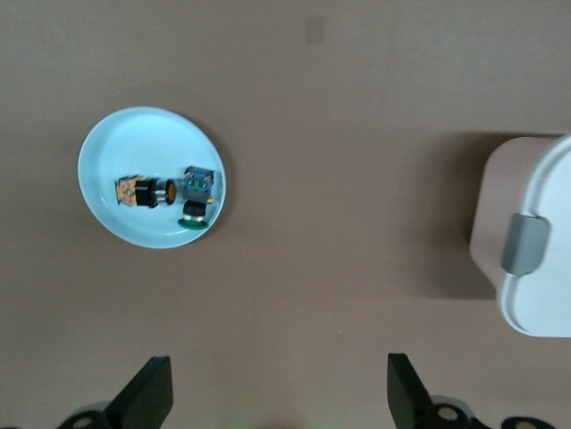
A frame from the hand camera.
to get to the white lidded box at (566, 211), which way does the gripper go and how far on each axis
right 270 mm / up 57 mm / forward 201 mm

How far ahead of your fingertips is the light blue plate, counting only the way the gripper faces?
317 mm

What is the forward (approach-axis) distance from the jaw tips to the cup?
not in view

At which pixel can you see the blue-bodied switch, and how far away, in millimetres?
(198, 185), 463 mm

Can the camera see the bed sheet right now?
no

how far is the orange switch in front of gripper along the direction its pointing
302 mm

